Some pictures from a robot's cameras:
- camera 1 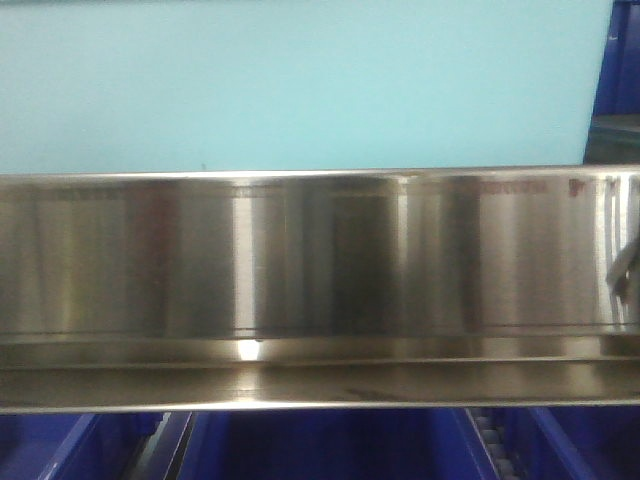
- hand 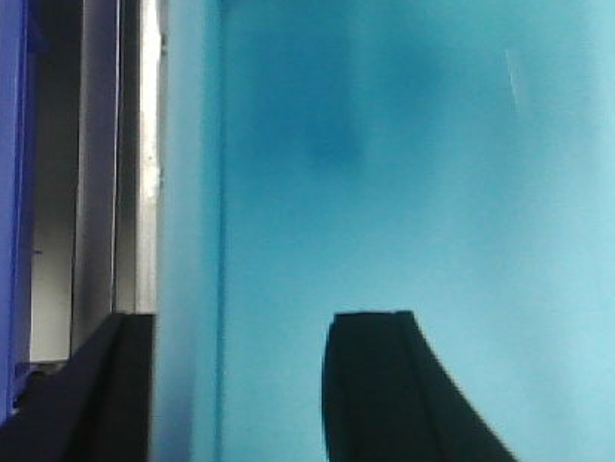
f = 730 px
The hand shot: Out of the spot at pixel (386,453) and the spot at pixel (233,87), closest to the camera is the spot at pixel (386,453).
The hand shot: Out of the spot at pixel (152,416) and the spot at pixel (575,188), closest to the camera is the spot at pixel (152,416).
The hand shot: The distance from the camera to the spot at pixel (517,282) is 20.3 cm.
